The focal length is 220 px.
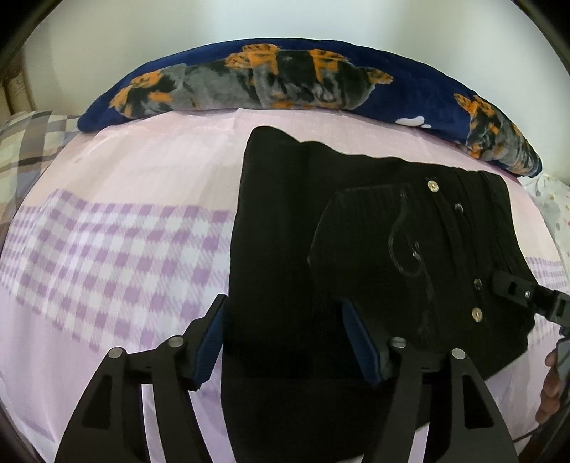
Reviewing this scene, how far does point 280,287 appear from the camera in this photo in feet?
0.363

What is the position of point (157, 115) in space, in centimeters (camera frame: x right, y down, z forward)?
(-19.8, -19.3, 25.3)

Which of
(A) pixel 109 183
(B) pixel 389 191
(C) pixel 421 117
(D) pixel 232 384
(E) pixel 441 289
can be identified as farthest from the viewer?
(C) pixel 421 117

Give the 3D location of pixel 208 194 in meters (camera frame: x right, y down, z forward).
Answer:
(-0.068, -0.040, 0.179)

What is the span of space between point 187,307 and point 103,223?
5.03 inches

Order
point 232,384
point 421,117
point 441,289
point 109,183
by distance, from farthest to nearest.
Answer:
point 421,117 → point 109,183 → point 441,289 → point 232,384

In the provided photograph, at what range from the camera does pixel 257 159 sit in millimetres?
140

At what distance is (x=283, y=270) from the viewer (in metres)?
0.114

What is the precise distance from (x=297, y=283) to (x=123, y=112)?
0.379 metres

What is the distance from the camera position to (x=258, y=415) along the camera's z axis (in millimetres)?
80

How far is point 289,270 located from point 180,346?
6.7cm

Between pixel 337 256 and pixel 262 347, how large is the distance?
0.215 feet

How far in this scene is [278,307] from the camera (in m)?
0.107

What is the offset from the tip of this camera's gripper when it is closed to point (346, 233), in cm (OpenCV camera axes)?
(3.7, -3.9, 0.1)

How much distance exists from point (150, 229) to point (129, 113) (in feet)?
0.839

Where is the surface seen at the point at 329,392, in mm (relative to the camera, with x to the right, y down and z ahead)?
(21, 75, 88)

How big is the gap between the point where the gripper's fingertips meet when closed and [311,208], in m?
0.057

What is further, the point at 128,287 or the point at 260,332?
the point at 128,287

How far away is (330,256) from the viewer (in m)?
0.125

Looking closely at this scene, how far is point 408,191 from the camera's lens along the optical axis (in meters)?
0.148

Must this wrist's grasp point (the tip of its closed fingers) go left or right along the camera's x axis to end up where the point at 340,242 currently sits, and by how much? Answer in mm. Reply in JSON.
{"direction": "right", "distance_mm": 32}

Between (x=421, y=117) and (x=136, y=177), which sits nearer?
(x=136, y=177)

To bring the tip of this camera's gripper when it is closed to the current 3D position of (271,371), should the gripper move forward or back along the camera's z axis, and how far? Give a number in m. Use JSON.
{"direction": "back", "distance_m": 0.036}

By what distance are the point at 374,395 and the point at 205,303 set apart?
4.47 inches

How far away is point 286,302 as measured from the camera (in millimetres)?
108

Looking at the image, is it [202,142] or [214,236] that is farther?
[202,142]

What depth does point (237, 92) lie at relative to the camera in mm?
250
